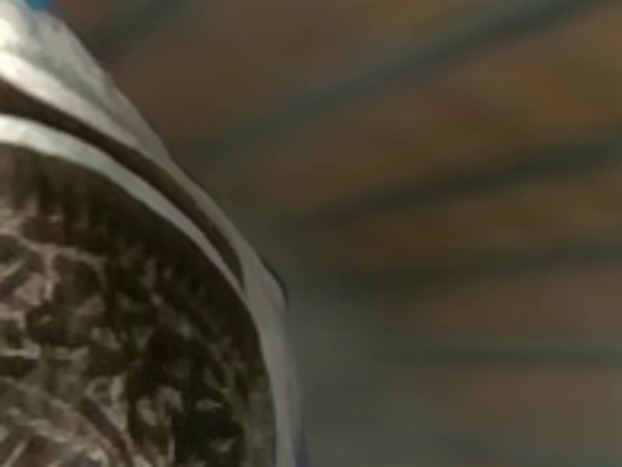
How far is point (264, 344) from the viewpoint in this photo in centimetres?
8.4

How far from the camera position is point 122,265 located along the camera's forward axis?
0.07m

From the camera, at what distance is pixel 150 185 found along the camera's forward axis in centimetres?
7.9

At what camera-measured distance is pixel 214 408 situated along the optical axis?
0.08 m

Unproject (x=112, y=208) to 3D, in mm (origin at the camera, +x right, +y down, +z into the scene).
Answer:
(-15, -2, 75)

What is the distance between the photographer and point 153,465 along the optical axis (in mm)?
71

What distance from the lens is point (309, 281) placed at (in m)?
0.29

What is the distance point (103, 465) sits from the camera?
70 millimetres

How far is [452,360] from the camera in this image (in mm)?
285

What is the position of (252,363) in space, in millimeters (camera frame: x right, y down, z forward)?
(-5, 10, 81)

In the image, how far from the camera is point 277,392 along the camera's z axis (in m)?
0.08

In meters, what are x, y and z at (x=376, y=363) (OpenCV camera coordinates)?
(0.017, 0.037, 0.304)
